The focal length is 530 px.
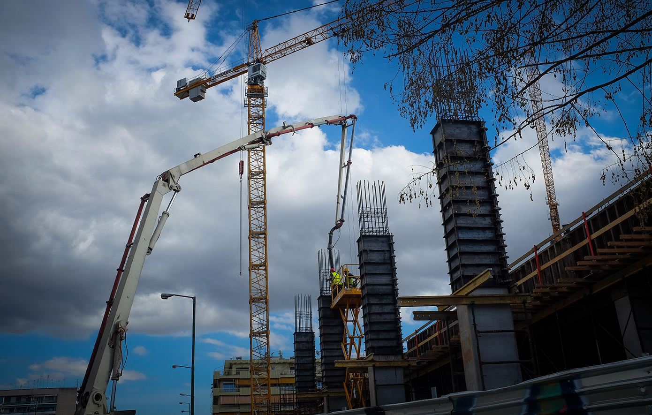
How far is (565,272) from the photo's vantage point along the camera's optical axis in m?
17.5

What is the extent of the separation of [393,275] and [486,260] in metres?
13.6

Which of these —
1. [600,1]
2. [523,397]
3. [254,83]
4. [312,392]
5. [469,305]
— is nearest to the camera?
[523,397]

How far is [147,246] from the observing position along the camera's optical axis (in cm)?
2017

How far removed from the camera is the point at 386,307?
28.5 m

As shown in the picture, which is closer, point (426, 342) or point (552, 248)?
point (552, 248)

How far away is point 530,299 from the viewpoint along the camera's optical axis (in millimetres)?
15047

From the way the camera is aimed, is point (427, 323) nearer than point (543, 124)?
Yes

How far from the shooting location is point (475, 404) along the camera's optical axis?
6.39m

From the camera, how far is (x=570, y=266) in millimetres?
16656

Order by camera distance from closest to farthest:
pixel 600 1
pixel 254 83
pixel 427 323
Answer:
pixel 600 1 → pixel 427 323 → pixel 254 83

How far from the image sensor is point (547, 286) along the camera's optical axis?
16141mm

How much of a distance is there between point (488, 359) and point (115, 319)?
1223cm

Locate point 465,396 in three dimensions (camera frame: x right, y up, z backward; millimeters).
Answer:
(1731, -2350, -6516)

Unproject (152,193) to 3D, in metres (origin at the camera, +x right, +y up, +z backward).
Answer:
(-7.09, 0.56, -21.44)

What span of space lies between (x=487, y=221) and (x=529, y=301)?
9.02 feet

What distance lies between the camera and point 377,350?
27609 millimetres

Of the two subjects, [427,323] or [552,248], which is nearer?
[552,248]

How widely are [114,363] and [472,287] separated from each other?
11.7m

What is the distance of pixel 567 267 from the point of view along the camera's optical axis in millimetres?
16172

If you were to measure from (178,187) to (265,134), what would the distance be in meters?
9.98

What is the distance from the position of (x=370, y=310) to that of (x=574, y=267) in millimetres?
14863

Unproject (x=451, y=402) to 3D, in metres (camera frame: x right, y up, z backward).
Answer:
(1.60, -2.50, -6.73)
